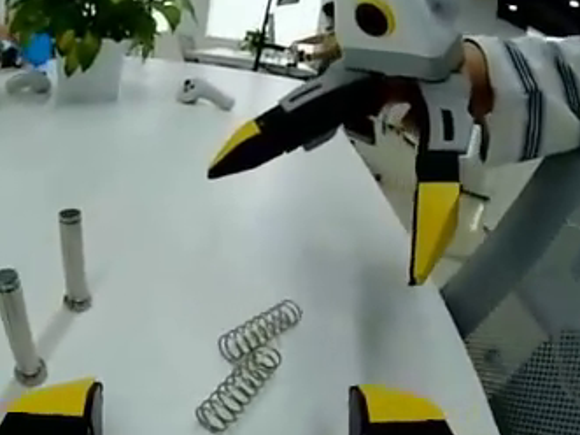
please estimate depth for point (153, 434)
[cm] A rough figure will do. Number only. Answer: 13
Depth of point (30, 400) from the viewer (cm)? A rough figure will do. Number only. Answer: 8
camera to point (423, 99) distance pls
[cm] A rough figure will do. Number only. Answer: 21
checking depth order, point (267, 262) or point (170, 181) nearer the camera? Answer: point (267, 262)
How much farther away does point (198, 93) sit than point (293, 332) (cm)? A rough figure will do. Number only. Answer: 52
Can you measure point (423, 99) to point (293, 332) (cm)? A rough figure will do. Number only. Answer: 16
